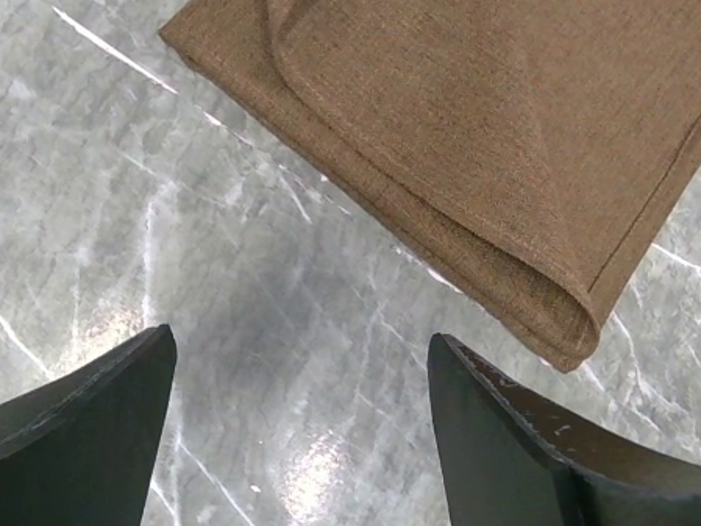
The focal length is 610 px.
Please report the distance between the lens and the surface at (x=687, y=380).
It's roughly 12.6 inches from the lens.

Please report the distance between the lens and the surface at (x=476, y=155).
It's roughly 11.6 inches from the lens.

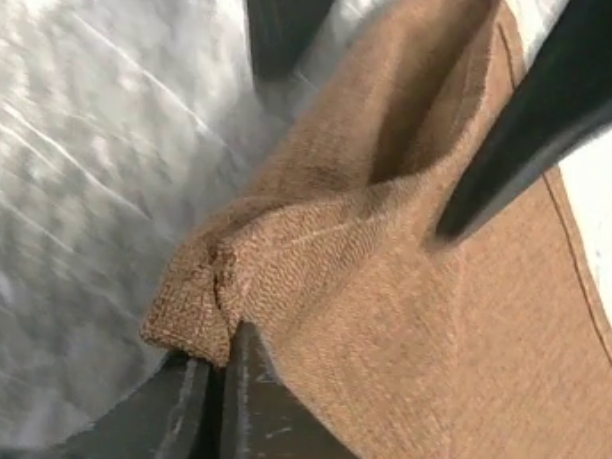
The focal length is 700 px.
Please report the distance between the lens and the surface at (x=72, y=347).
It's roughly 6.5 inches from the lens.

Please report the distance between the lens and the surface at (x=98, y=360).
It's roughly 6.7 inches from the lens.

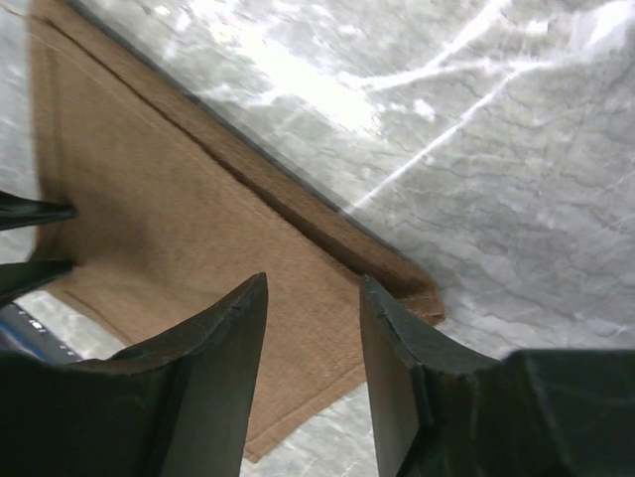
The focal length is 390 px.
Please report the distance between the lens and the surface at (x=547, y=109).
It's roughly 4.8 inches from the lens.

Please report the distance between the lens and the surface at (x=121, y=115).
It's roughly 7.6 inches from the lens.

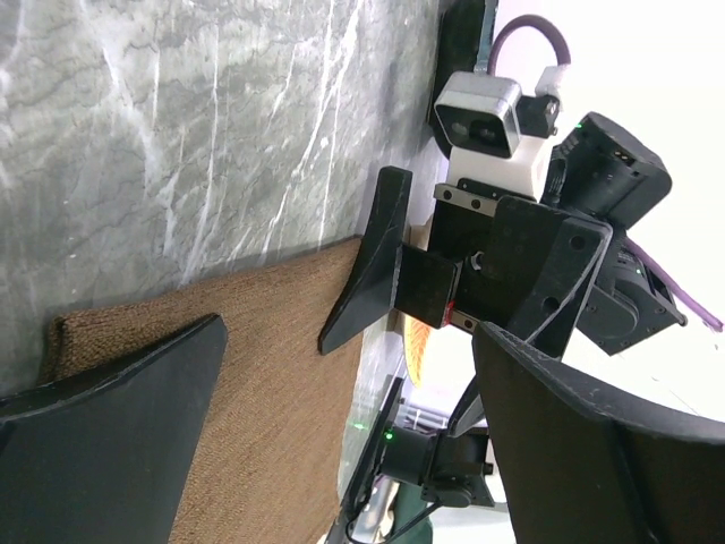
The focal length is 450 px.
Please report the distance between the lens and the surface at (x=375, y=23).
It's roughly 9.5 inches from the lens.

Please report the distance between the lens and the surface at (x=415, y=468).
It's roughly 21.2 inches from the lens.

